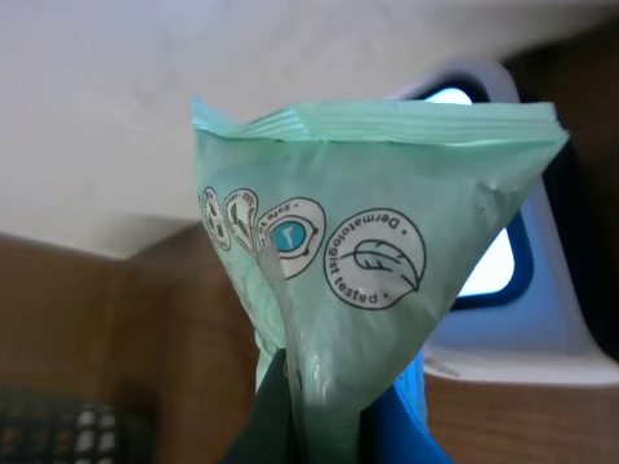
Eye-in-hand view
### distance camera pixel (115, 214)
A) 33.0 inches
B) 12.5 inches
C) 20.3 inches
C

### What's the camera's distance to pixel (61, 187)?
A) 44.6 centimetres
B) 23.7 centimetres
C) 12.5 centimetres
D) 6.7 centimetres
A

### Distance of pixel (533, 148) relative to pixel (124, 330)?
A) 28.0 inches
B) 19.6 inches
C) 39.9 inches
A

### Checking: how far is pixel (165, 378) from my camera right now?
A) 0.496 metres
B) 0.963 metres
A

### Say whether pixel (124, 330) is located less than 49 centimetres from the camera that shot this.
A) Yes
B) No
B

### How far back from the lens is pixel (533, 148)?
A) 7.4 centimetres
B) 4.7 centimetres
A

